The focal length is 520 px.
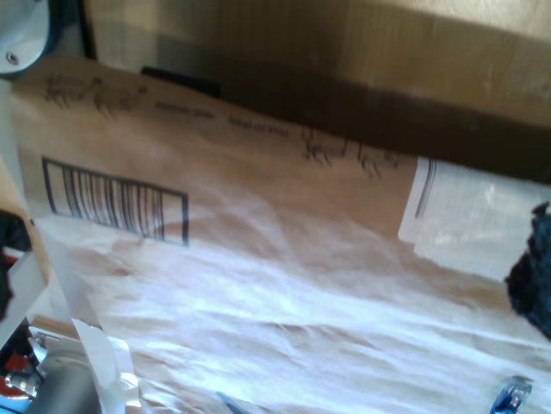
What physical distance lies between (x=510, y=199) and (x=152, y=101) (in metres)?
0.16

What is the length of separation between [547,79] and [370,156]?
113 mm

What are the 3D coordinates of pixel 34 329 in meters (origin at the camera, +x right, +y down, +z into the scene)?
(-0.280, 0.139, 0.619)

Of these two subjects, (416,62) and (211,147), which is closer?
(211,147)

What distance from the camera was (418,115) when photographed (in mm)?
297

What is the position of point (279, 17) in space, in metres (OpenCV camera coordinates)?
(0.003, -0.103, 0.283)

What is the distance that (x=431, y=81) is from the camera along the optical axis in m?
0.28

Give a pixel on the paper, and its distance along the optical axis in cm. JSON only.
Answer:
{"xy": [258, 285], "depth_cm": 28.3}

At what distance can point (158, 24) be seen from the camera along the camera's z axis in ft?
1.01

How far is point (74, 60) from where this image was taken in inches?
9.93

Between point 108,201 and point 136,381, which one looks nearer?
point 108,201

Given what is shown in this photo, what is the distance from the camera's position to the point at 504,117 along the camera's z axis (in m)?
0.28

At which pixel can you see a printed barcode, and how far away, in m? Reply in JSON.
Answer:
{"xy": [116, 200], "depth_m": 0.257}

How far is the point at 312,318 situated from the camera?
1.047 feet

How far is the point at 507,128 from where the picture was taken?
0.29 metres

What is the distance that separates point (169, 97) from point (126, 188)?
4.8 centimetres

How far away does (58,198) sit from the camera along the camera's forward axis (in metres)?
0.27

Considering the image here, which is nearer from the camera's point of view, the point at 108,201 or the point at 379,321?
the point at 108,201

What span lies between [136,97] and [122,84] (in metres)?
0.01

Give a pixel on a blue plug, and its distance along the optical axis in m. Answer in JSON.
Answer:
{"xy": [515, 394], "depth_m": 0.319}
